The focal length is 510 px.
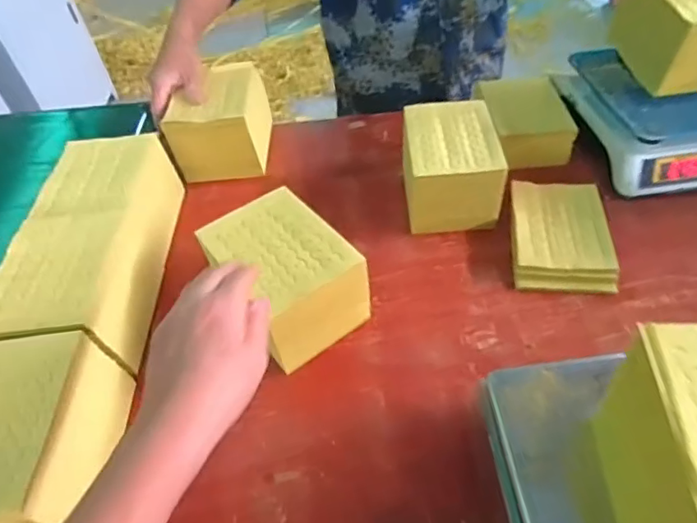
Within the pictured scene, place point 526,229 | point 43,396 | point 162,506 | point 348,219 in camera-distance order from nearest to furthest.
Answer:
point 162,506
point 43,396
point 526,229
point 348,219

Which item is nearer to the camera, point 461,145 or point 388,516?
point 388,516

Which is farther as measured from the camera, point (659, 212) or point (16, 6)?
point (16, 6)

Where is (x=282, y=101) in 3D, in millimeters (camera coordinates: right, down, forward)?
(-314, -770, 2506)

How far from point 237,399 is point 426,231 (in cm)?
40.4

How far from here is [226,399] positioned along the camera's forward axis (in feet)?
1.091

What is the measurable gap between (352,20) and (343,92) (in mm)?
152

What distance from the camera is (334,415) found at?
52.9cm

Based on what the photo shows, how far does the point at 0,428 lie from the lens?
17.44 inches

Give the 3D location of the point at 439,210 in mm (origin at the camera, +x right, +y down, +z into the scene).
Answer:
(117, -66, 652)

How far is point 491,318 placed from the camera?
585 millimetres

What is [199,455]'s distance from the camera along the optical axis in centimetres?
31.3

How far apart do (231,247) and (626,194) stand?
0.514 metres

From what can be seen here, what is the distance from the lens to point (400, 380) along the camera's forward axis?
1.789ft

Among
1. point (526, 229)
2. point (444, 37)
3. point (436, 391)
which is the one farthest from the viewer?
point (444, 37)

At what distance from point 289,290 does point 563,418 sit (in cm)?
27.5

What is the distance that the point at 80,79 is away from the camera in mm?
2313

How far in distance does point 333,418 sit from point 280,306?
0.128 m

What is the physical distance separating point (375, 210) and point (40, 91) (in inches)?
74.06

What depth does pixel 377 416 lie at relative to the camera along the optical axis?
523 millimetres

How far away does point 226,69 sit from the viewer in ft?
2.613

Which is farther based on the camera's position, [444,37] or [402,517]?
[444,37]

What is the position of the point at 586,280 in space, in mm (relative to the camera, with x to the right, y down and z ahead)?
(281, 23, 588)
